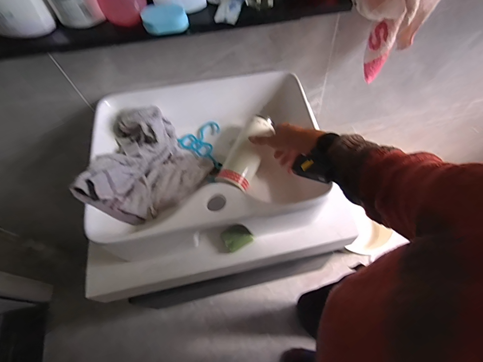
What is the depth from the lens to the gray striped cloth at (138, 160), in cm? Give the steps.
Edge pixels: (157, 106), (91, 205)
True size parallel to the image plane ≈ 26.4 cm
Apparent size = √((157 − 91)² + (205 − 106)²) = 119 px
Focal length ≈ 290 px
Depth = focal length × true size ÷ apparent size = 290 × 26.4 ÷ 119 = 64.3 cm
